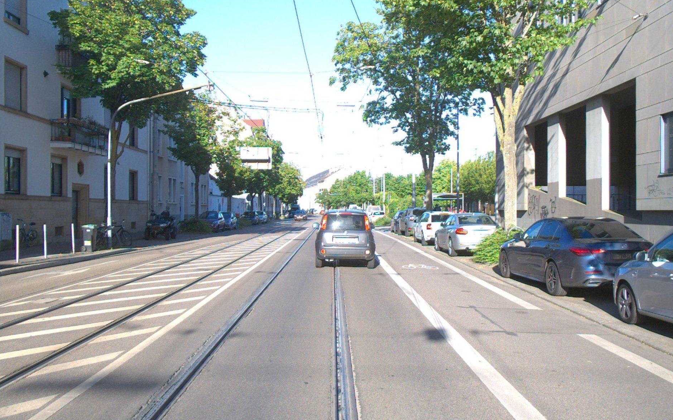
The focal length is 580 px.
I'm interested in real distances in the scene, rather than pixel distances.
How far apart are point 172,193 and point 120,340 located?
38.2m

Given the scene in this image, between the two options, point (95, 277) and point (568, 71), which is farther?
point (568, 71)

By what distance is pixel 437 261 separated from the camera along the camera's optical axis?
57.7 ft

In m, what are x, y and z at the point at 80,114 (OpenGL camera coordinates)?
(-12.16, 4.31, -27.68)

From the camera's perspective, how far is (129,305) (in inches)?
375

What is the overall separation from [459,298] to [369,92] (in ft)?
60.3

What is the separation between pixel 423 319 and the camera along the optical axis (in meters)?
8.34

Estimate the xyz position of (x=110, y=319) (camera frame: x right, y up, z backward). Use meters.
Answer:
(-3.20, -1.48, -8.26)

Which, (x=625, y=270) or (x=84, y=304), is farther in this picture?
(x=84, y=304)

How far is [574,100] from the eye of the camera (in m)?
22.4

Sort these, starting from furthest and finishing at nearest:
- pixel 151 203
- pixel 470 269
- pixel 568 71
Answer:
pixel 151 203 → pixel 568 71 → pixel 470 269

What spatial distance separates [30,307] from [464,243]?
13.3 metres

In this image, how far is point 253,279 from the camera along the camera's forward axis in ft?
41.5

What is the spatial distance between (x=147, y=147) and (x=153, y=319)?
3146cm

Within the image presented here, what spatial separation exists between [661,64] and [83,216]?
25.1 metres

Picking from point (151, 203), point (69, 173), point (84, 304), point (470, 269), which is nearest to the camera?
point (84, 304)

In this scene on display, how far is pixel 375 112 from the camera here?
2964cm

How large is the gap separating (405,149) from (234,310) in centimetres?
2497

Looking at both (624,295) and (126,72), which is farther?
(126,72)

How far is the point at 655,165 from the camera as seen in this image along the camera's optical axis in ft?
55.0

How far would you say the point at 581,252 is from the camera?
10321 mm

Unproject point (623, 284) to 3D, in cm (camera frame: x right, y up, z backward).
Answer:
(442, -109, -887)

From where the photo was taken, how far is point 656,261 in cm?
790
